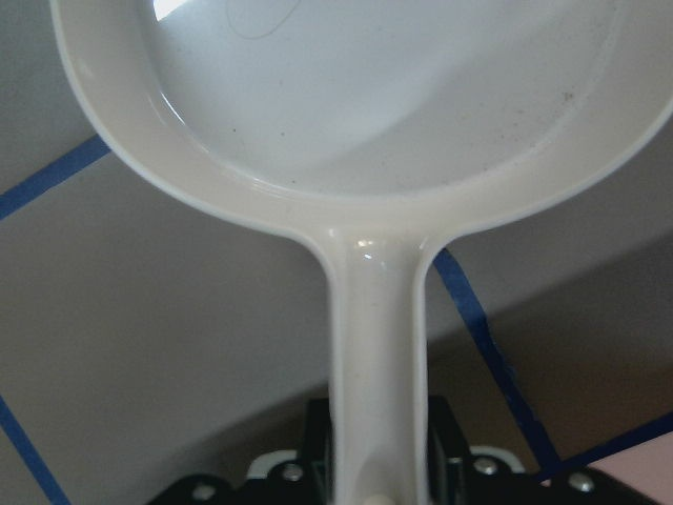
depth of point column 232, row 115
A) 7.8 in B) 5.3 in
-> A
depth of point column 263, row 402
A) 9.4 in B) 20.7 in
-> A
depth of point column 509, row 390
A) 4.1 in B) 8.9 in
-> B
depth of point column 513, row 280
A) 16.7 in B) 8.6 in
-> B
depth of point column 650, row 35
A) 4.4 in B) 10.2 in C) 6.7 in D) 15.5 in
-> C
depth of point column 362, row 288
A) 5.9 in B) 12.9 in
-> A
